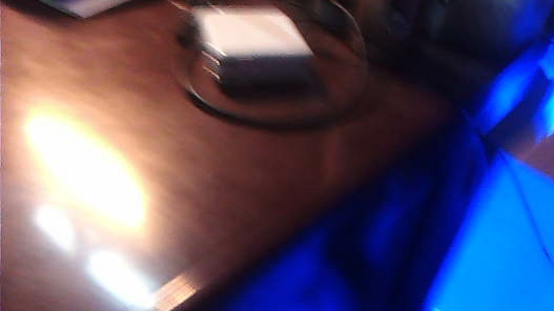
Q: Camera-to-white charger @ [253, 45] range? No need to be exact.
A: 384mm.
Q: Tell me if the white charger @ [253, 45] is wider than 45mm.
A: Yep.
